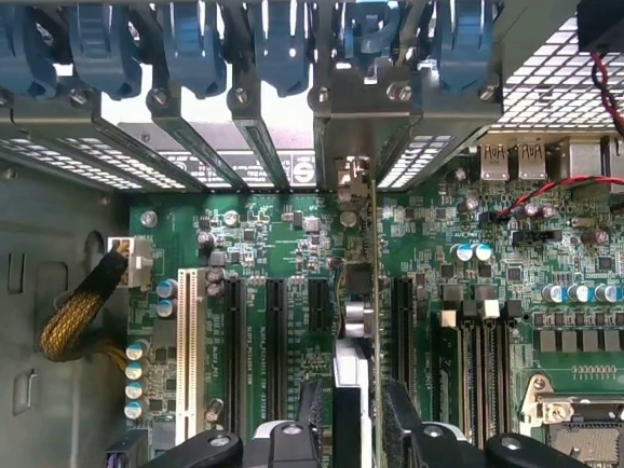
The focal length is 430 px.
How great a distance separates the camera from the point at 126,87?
103 mm

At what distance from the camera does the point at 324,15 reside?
3.82 inches

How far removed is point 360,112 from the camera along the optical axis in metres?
0.104

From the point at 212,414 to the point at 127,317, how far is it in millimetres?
64

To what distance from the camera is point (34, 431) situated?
0.515 feet

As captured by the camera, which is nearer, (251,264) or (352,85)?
(352,85)

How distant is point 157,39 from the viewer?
0.100 m

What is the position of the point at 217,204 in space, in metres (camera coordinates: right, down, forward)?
(-0.048, -0.015, 0.217)

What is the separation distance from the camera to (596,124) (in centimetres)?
17.3

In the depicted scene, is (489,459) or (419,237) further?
(419,237)

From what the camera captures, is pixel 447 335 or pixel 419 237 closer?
pixel 447 335

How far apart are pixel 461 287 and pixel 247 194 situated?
11.6 centimetres

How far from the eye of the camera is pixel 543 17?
9.5cm

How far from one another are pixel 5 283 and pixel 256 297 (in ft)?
0.339

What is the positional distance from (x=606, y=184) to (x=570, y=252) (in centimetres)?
4.0

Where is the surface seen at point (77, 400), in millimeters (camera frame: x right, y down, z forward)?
(-101, 72, 182)

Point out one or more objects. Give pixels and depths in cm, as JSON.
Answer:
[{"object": "motherboard", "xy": [580, 286], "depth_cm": 20.1}]

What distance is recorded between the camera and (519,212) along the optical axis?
8.13 inches
